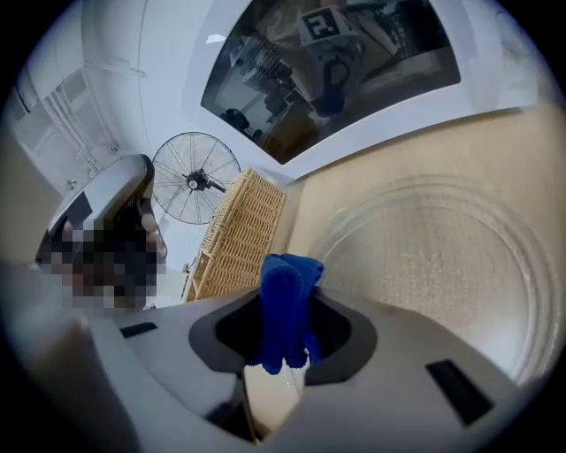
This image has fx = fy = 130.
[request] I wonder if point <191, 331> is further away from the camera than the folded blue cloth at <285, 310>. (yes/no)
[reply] no
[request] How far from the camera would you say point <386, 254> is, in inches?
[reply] Maybe 3.9 in.
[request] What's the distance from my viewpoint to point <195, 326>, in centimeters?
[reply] About 4.7 cm from the camera.
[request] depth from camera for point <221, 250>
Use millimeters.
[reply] It's about 188 mm away.
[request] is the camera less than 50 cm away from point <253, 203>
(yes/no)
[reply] yes
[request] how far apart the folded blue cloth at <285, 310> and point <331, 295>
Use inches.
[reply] It's about 1.3 in.
